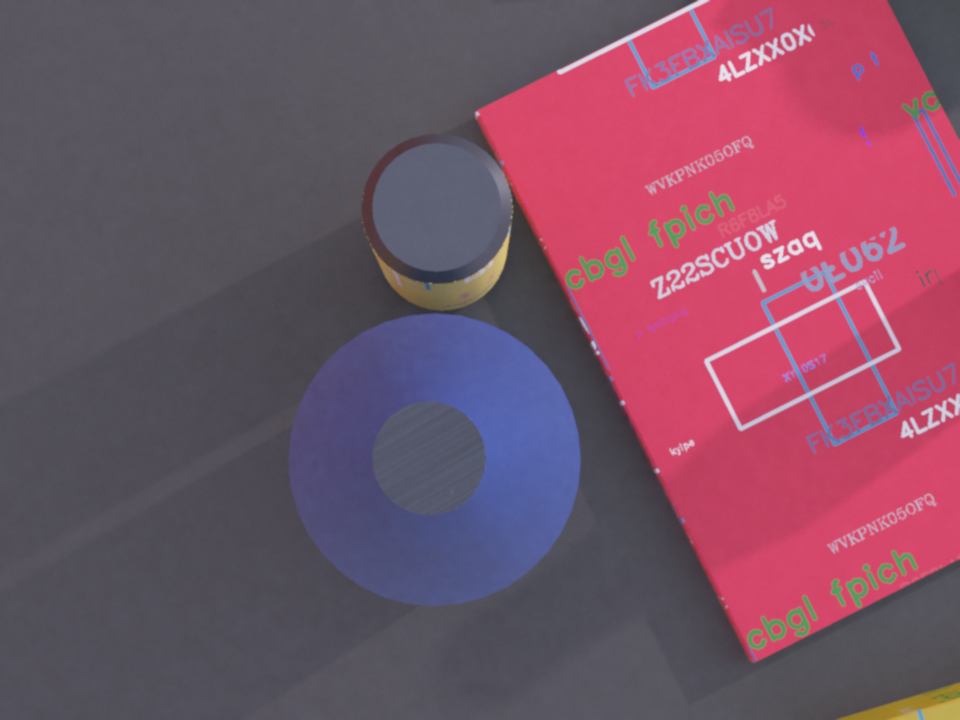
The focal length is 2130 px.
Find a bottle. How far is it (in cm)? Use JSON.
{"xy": [434, 459], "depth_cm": 56.1}
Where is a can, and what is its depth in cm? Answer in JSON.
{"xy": [438, 220], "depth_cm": 74.2}
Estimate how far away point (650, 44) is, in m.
0.868
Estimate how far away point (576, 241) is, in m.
0.864
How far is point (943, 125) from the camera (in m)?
0.866
